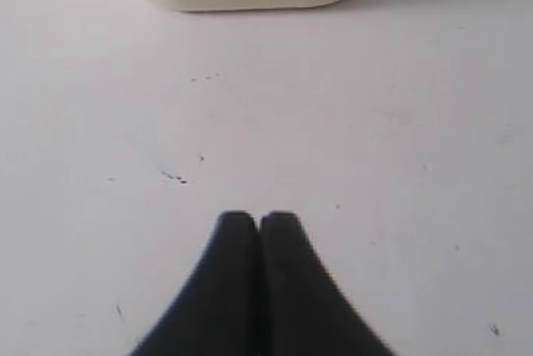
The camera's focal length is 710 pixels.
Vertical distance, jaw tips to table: 5.5 inches
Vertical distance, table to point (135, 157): 0.0 inches
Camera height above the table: 9.5 inches
